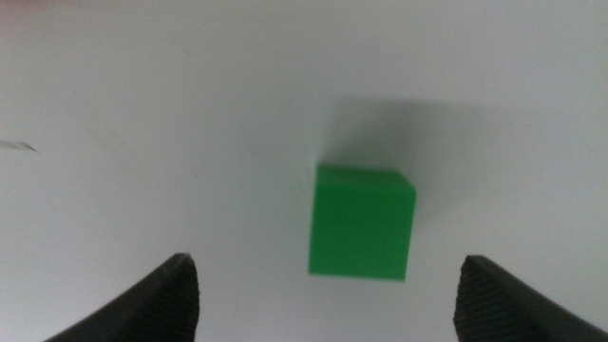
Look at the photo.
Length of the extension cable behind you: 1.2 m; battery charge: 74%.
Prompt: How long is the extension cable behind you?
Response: 1.2 m

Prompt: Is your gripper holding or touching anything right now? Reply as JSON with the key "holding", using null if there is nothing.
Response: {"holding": null}

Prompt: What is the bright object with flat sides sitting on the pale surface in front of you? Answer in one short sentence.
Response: It is a green cube.

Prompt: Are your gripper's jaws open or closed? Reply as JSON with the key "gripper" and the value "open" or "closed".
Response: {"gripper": "open"}

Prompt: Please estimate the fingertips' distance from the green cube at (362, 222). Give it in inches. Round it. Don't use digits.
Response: Three inches

